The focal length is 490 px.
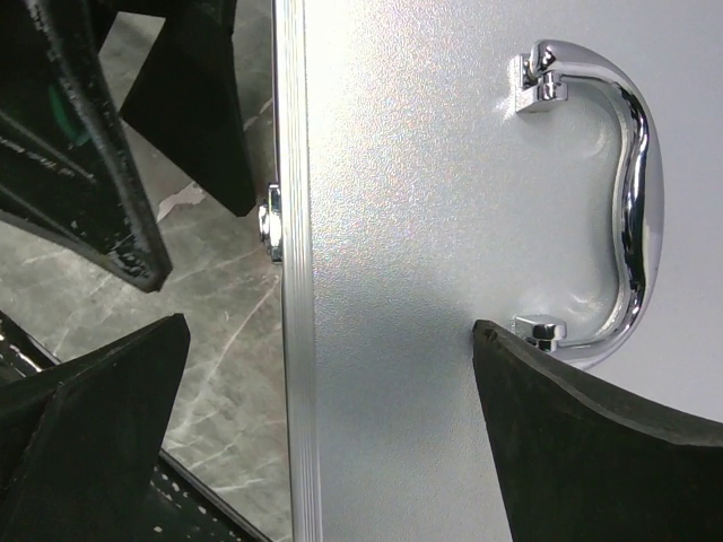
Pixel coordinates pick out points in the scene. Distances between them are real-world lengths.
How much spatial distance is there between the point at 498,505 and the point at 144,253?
141mm

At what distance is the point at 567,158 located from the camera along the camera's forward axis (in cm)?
15.5

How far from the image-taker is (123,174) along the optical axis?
141 mm

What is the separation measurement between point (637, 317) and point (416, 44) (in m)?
0.107

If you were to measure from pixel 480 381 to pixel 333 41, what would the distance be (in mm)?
106

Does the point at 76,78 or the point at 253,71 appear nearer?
the point at 76,78

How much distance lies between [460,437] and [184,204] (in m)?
0.215

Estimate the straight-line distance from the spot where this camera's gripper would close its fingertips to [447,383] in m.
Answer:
0.042

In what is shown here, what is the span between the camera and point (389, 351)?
151mm

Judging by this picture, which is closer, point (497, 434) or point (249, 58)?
point (497, 434)

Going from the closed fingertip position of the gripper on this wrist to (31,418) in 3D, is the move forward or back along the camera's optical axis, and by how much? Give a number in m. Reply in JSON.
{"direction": "back", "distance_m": 0.073}

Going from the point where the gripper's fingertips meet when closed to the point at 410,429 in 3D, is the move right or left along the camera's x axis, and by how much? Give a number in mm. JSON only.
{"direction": "right", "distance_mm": 26}

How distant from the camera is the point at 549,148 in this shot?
154 millimetres

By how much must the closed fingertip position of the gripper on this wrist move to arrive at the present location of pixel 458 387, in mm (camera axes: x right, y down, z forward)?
(41, 19, 7)

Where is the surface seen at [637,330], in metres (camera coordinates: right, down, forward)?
(0.090, 0.019, 0.162)

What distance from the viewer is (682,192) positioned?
0.529 feet

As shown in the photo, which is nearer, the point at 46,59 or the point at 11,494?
the point at 11,494

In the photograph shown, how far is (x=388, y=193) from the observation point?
147 mm

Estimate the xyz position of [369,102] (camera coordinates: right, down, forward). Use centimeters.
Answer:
(0.2, -5.0, 14.4)

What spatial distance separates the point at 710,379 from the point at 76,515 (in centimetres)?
18.9

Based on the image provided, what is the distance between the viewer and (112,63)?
282 millimetres

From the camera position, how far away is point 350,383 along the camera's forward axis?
0.150 m

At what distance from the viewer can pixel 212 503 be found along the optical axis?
0.308m

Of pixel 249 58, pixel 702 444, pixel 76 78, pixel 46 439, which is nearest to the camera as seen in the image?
pixel 702 444

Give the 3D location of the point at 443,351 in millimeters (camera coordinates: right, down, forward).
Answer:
(25, 25, 154)

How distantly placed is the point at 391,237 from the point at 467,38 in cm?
6.4

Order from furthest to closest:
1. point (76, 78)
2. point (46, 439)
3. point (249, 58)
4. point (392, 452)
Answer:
point (249, 58)
point (392, 452)
point (76, 78)
point (46, 439)
